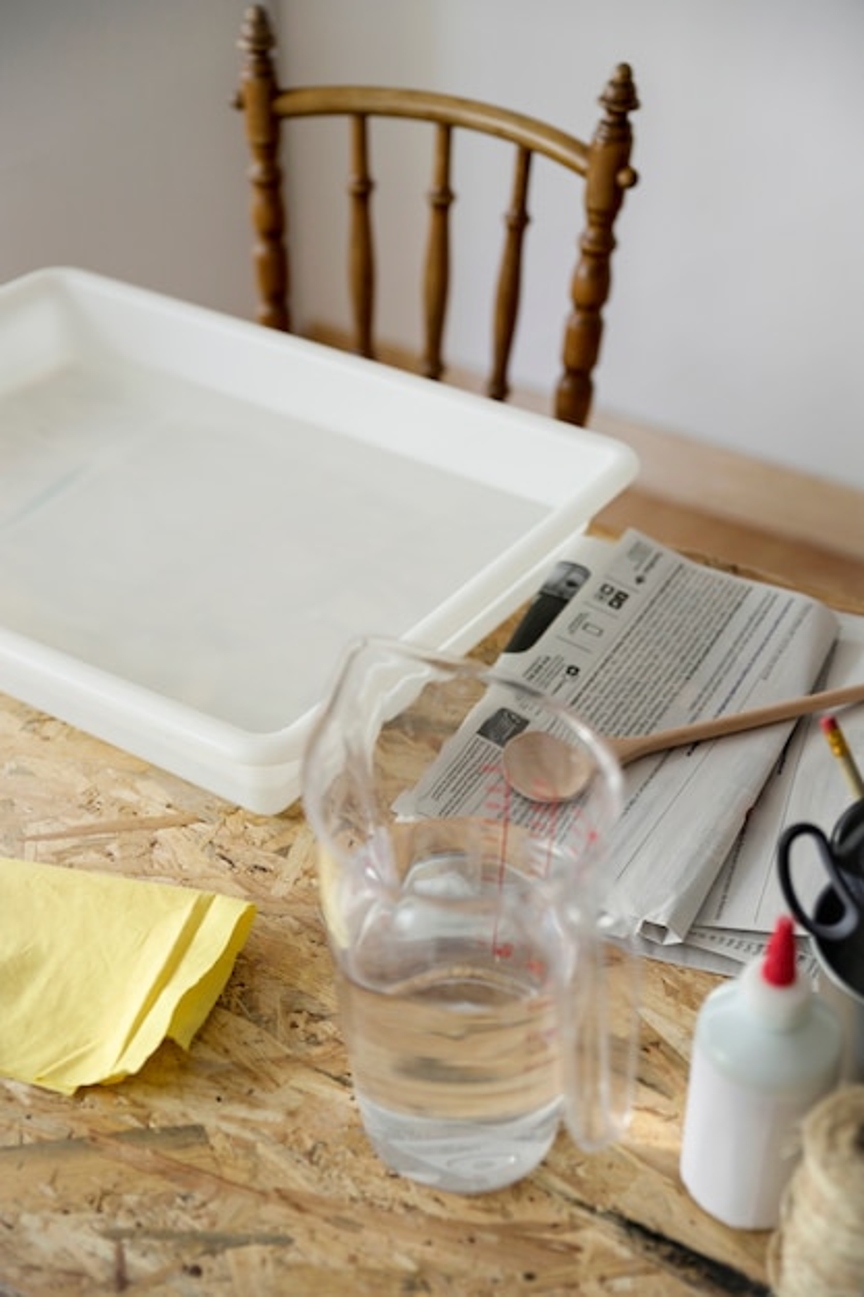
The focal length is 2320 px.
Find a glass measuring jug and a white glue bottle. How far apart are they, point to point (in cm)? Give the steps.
Glass measuring jug: pixel (467, 918), depth: about 100.2 cm
White glue bottle: pixel (757, 1084), depth: about 91.4 cm
Gap in the image plane: about 12.5 cm
Depth gap = 100.2 - 91.4 = 8.8 cm
Straight-line distance = sqrt(gap in the image plane^2 + depth gap^2) = sqrt(12.5^2 + 8.8^2) = 15.3 cm
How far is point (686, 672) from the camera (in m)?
1.268
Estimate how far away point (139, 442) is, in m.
1.507
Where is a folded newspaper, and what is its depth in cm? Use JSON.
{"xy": [670, 680], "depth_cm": 126.1}
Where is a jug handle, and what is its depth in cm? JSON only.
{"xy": [601, 1041], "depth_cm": 93.1}
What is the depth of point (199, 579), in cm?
136.7
